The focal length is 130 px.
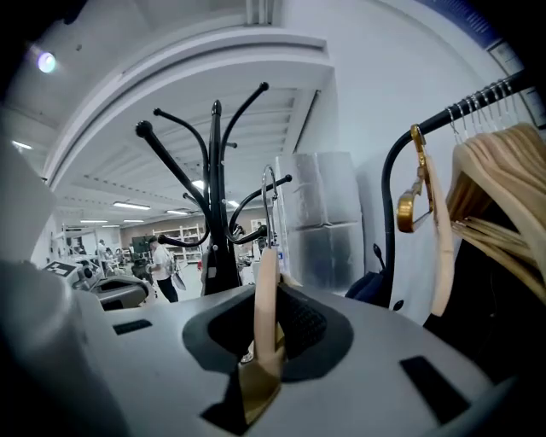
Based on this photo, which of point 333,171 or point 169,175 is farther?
point 169,175

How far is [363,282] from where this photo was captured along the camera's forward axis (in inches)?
12.37

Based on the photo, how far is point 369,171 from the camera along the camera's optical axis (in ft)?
1.744

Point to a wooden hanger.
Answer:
(267, 300)

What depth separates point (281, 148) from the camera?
2.055 m

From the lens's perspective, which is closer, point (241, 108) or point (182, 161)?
point (241, 108)

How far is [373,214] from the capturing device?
54.7cm

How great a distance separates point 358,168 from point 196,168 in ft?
8.630

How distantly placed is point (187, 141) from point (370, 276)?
2.236m

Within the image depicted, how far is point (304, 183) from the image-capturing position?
1.714 feet

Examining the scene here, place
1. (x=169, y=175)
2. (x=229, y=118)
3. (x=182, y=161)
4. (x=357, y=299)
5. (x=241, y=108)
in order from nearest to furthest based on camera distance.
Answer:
(x=241, y=108)
(x=357, y=299)
(x=229, y=118)
(x=182, y=161)
(x=169, y=175)

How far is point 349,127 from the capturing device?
600 mm

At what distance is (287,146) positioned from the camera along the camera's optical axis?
6.131ft

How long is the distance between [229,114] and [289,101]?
68.1 centimetres

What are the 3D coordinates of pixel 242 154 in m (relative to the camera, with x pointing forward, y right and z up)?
(2.101, -0.540, 1.159)

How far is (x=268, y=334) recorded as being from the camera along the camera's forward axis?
7.1 cm

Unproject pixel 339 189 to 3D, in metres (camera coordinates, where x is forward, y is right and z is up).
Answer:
(0.522, 0.292, 0.135)

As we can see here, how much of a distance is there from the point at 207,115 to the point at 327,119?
124.5cm
